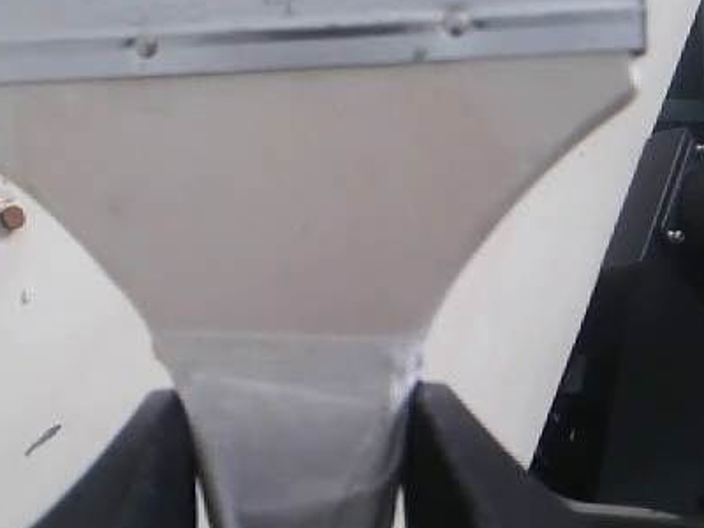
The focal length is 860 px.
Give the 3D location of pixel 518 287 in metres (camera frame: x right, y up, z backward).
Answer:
(0.084, -0.012, -0.448)

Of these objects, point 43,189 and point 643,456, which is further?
point 643,456

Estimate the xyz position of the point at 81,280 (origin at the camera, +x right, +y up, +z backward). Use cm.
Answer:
(-9.2, -0.6, -28.9)

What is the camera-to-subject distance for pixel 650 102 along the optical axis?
0.56 meters

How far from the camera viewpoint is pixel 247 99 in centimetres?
9.2

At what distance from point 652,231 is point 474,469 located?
17.25 inches

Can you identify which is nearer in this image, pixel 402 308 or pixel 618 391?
pixel 402 308

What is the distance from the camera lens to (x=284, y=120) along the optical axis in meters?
0.09

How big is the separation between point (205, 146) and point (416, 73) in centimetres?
2.4

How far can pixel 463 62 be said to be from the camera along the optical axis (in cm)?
9.1

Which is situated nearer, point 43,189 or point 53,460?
point 43,189

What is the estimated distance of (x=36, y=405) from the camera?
0.27m

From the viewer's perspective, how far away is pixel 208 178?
93 millimetres

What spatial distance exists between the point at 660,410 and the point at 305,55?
1.531 ft

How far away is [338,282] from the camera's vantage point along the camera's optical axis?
97mm

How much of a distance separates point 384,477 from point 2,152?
0.178 ft

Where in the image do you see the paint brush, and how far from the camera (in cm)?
(291, 243), 9.5 cm

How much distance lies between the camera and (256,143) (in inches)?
3.64
